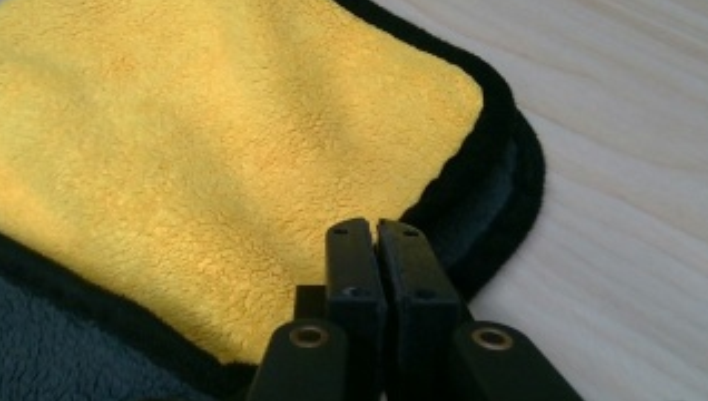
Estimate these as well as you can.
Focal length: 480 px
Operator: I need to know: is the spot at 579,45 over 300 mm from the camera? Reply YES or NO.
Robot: NO
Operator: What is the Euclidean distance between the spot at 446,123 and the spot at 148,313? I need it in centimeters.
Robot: 10.1 cm
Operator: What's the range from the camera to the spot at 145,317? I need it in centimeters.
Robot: 12.3 cm
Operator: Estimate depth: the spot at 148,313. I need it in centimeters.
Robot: 12.4 cm
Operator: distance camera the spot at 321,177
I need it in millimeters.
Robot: 142 mm
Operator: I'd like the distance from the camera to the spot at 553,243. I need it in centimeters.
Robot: 13.4 cm
